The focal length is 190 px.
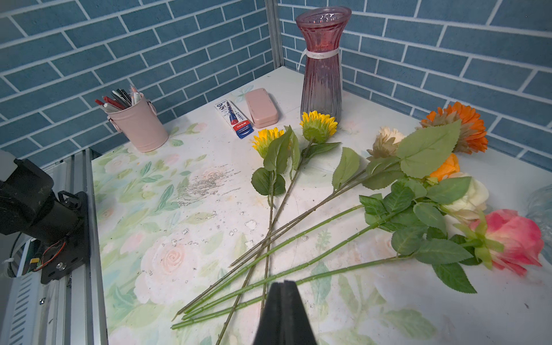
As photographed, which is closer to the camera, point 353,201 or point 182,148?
point 353,201

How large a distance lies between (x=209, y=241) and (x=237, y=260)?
68 millimetres

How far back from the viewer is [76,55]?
47.9cm

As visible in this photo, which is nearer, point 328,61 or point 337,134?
point 328,61

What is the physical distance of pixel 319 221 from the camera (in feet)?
1.13

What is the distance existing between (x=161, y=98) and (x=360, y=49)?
0.62 meters

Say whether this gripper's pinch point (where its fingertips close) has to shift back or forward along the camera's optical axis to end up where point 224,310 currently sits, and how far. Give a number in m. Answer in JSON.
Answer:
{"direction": "forward", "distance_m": 0.179}

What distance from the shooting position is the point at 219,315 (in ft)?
0.90

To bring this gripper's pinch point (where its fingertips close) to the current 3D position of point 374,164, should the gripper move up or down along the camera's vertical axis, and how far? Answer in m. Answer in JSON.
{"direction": "up", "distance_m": 0.074}

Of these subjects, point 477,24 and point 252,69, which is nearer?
point 477,24

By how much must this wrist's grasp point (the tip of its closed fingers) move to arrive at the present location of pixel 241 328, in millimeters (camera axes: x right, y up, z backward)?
(-51, -138, -168)

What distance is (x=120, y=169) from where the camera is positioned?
511mm

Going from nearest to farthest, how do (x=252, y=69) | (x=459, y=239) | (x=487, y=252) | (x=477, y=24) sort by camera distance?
(x=487, y=252) → (x=459, y=239) → (x=477, y=24) → (x=252, y=69)

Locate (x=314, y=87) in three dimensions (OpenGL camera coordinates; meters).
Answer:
(0.077, 0.184, -0.416)

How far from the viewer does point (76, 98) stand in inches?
20.34

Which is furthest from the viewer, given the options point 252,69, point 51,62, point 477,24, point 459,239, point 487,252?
point 252,69

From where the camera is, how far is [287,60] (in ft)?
2.54

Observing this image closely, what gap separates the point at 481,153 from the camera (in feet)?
1.27

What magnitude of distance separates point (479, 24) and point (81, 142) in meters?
0.97

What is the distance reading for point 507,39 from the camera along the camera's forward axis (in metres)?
0.32

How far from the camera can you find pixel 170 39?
1.865ft

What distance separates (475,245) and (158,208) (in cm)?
54.9

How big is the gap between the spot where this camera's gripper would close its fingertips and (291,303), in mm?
19

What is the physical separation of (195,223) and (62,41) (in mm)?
520

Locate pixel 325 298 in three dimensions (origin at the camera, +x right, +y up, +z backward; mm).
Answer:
(64, -155, -270)

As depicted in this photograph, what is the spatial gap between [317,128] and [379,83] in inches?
10.35

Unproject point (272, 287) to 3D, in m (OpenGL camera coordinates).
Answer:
(-0.003, -0.046, -0.089)
